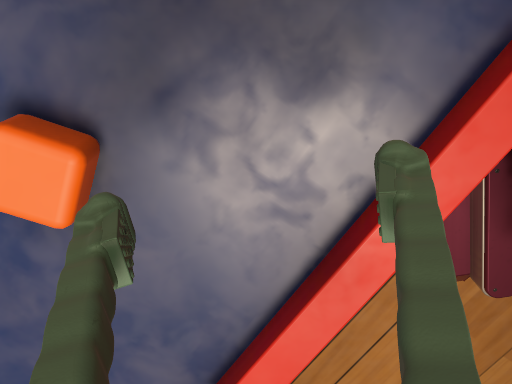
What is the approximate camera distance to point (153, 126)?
0.812 feet

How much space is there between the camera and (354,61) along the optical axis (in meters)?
0.234

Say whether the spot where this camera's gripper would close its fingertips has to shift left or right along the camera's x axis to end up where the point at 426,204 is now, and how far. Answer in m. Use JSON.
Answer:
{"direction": "right", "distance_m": 0.050}

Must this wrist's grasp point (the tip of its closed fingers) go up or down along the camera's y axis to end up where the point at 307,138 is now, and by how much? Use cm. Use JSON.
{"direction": "up", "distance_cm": 3.2}

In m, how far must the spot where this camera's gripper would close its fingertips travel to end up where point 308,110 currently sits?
0.090

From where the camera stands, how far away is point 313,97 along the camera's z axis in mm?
241

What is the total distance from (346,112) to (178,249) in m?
0.134

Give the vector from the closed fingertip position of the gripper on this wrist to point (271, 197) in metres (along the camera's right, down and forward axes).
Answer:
(0.011, 0.003, 0.091)

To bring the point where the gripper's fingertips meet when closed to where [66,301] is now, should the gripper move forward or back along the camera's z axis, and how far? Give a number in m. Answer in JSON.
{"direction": "back", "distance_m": 0.062}

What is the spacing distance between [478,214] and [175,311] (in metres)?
0.793

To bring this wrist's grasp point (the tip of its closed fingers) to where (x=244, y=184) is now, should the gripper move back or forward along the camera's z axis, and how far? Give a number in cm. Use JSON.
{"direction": "forward", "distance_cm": 8.8}

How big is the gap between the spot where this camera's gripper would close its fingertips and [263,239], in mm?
107

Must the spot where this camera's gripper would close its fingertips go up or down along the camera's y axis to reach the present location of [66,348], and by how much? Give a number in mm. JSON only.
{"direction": "down", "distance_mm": 33}

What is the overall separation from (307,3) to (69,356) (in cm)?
19.8

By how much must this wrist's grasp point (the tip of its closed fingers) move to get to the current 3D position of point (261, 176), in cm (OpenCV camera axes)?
(0.5, -1.0, 8.6)

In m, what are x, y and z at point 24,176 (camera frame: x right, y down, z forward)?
(-0.118, -0.008, 0.222)

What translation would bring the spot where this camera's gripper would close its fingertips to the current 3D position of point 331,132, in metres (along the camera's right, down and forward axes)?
(0.045, -0.035, 0.075)

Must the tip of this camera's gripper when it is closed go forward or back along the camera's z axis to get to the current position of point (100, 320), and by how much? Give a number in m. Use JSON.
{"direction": "back", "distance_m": 0.069}

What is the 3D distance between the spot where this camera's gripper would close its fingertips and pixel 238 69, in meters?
0.092

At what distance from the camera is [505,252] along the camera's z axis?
0.898 meters
